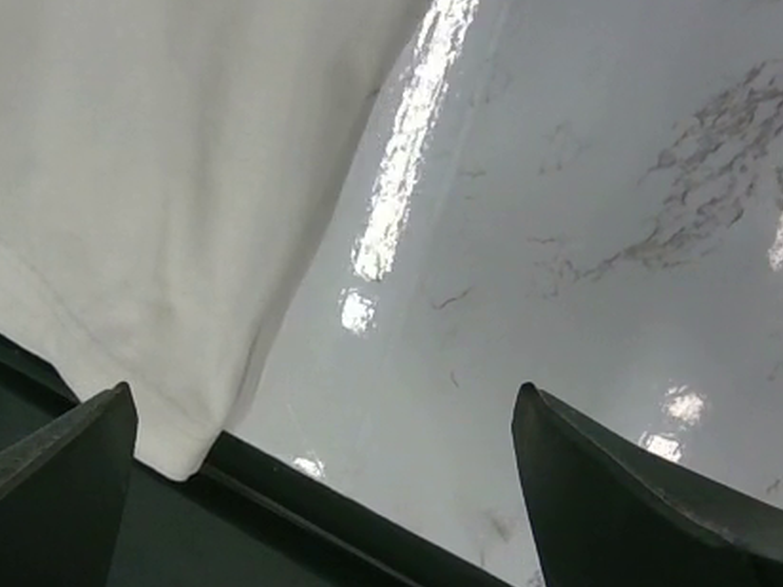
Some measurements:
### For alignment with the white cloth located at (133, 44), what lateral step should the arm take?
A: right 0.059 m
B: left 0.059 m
B

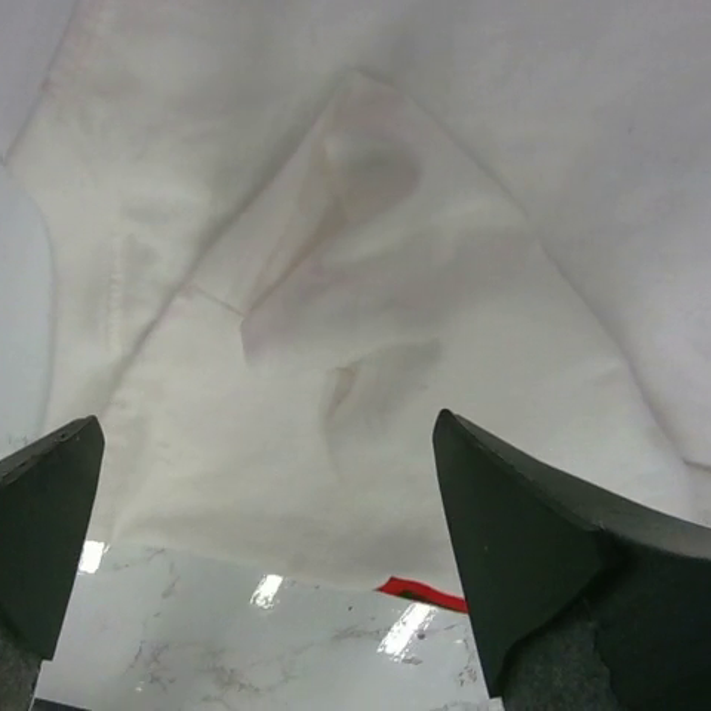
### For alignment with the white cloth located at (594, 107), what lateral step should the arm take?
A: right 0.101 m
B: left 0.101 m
A

